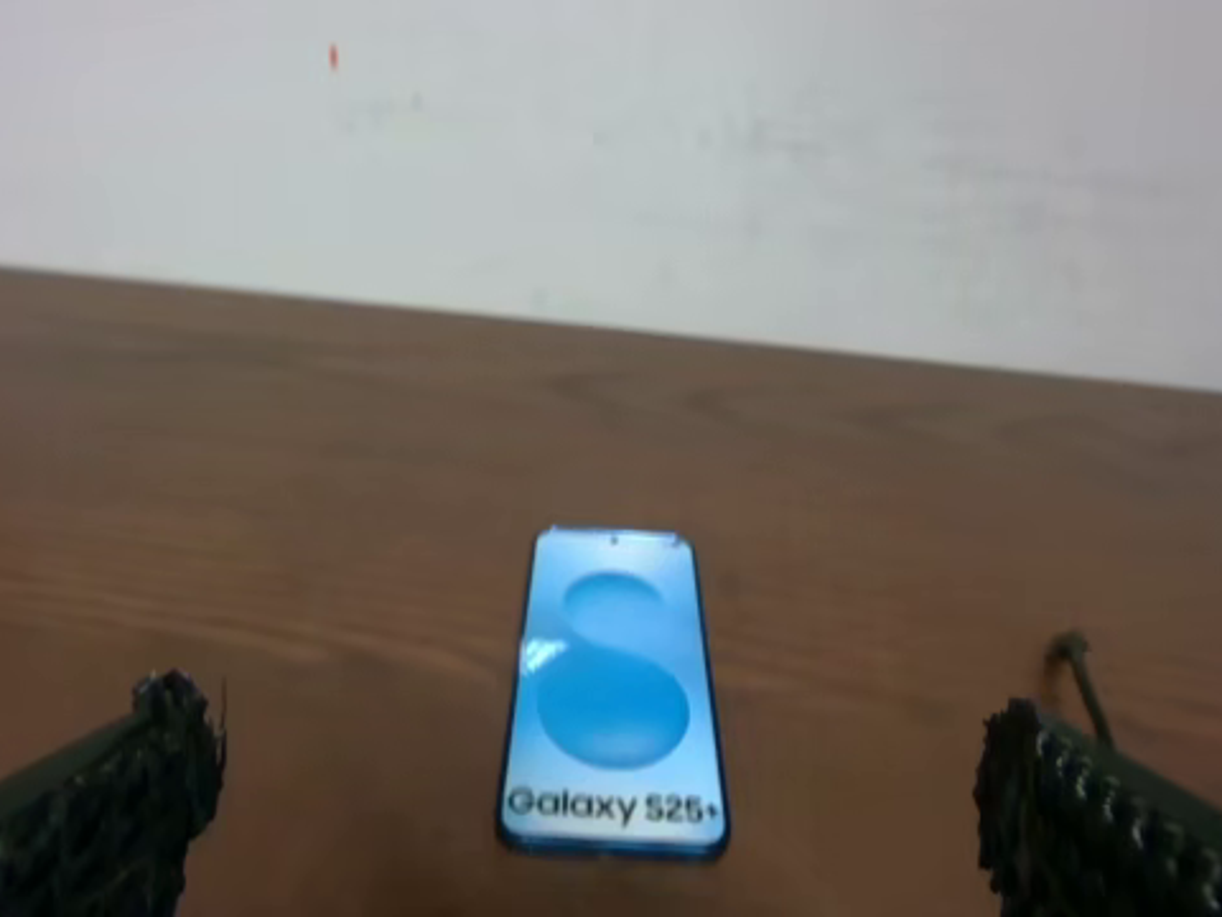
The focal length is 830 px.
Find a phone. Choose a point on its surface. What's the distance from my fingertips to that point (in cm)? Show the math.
Where the fingertips would meet: pixel (591, 752), depth: about 9.5 cm
Phone: pixel (612, 762), depth: about 28.0 cm
Forward = object depth - fingertip depth = 28.0 - 9.5 = 18.5 cm
Right of the fingertips: about 0.5 cm
Down from the fingertips: about 6.9 cm
Straight-line distance = sqrt(forward^2 + right^2 + down^2) = sqrt(18.5^2 + 0.5^2 + 6.9^2) = 19.8 cm
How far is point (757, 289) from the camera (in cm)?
58.2
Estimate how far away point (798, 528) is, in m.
0.416
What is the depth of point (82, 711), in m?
0.286
